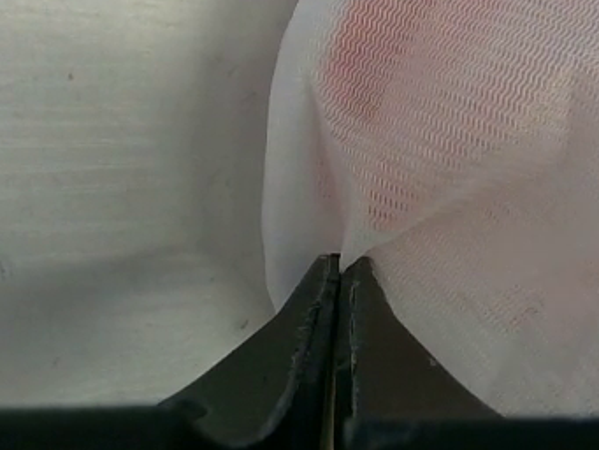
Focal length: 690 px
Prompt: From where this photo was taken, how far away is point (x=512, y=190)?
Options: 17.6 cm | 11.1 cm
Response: 17.6 cm

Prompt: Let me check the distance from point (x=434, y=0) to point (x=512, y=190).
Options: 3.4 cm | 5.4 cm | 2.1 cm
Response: 5.4 cm

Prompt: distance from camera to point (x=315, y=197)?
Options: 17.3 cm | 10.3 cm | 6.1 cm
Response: 17.3 cm

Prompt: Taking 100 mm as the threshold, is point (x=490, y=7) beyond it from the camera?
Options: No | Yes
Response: Yes

